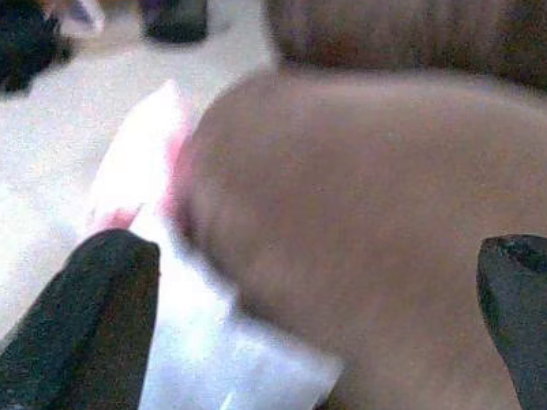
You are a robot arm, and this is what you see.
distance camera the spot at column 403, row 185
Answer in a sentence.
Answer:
Looking through the camera, the spot at column 403, row 185 is about 51.6 centimetres away.
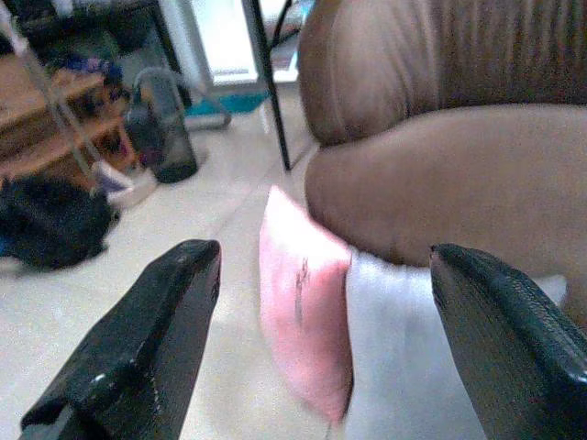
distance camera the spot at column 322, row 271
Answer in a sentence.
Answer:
Looking through the camera, the spot at column 322, row 271 is about 55.0 centimetres away.
